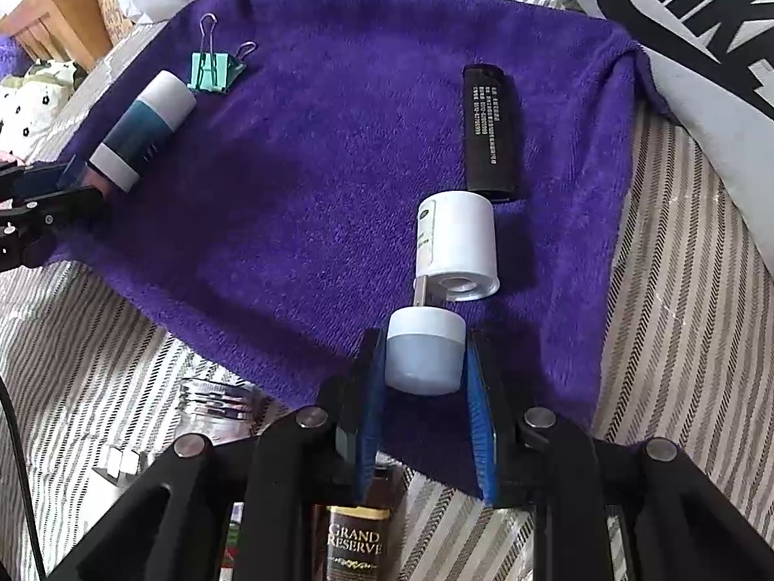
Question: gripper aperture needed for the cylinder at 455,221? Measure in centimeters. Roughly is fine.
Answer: I'd estimate 3 cm.

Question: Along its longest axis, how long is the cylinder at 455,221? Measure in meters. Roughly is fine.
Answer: around 0.04 m

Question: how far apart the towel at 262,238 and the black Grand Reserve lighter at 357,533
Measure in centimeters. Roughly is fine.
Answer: The distance is about 13 cm.

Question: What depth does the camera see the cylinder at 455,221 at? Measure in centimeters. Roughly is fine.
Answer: 14 cm, roughly.

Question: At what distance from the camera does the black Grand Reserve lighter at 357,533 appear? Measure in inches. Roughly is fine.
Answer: Somewhere near 4 in.

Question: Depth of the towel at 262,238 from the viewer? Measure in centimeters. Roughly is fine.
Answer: Estimated at 17 cm.

